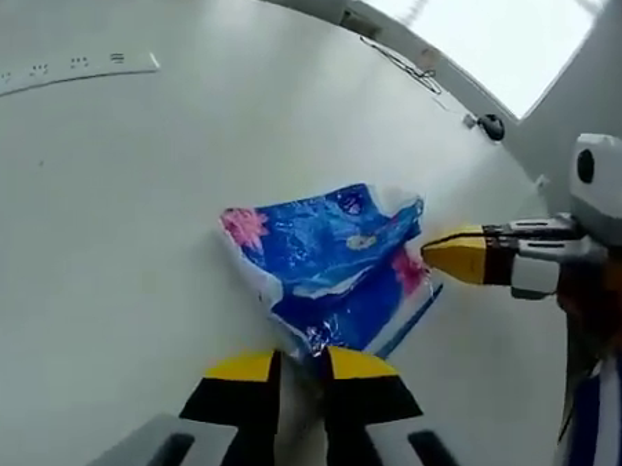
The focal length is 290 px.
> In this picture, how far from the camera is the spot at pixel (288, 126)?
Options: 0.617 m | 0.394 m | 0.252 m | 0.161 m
0.252 m
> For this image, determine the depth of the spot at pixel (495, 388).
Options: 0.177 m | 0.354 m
0.177 m
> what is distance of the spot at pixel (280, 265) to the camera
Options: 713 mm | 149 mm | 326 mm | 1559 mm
149 mm
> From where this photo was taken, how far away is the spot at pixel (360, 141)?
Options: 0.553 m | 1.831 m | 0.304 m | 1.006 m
0.304 m
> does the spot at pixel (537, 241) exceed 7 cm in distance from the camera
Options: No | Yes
Yes
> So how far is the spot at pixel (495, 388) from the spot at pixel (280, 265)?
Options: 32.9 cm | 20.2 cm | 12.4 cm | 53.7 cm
20.2 cm
